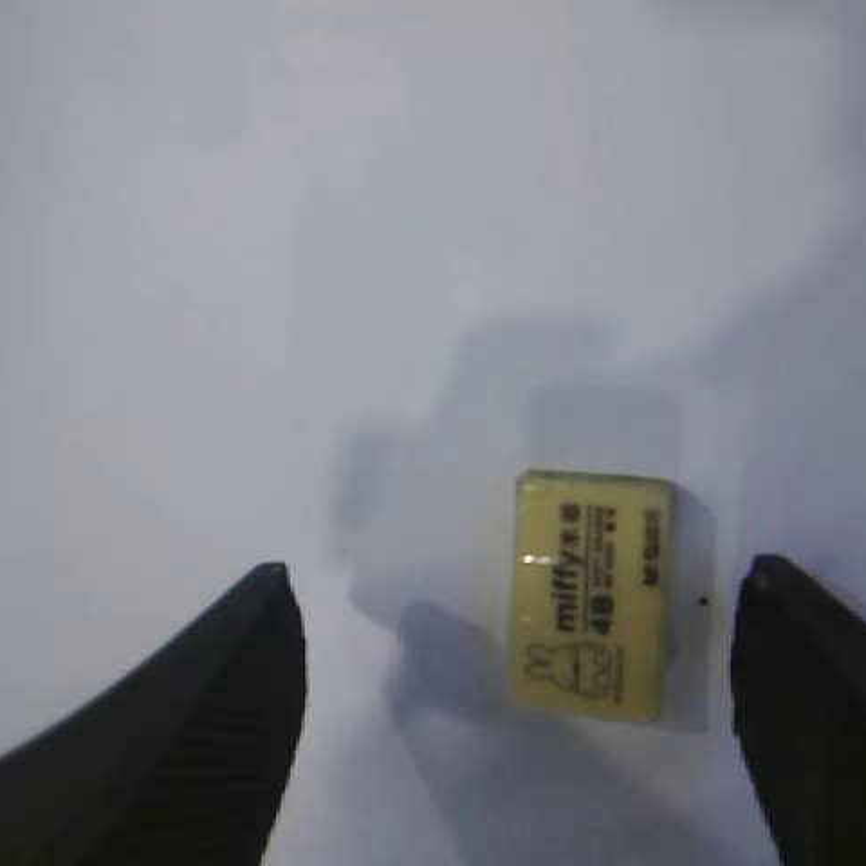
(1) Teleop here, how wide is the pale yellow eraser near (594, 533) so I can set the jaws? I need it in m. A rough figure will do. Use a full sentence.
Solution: For the pale yellow eraser near (594, 533), the width is 0.02 meters.
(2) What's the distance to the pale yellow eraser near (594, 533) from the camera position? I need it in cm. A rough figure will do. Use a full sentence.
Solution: The pale yellow eraser near (594, 533) appears at a camera distance of 12 centimeters.
